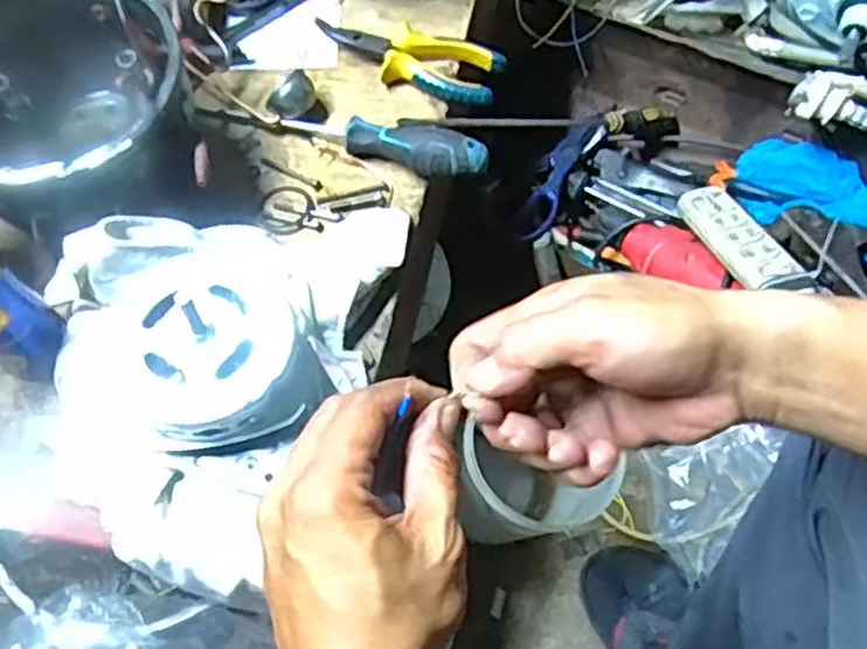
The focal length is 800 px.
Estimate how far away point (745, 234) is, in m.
0.702
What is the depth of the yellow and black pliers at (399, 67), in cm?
65.9
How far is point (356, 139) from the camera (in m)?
0.607
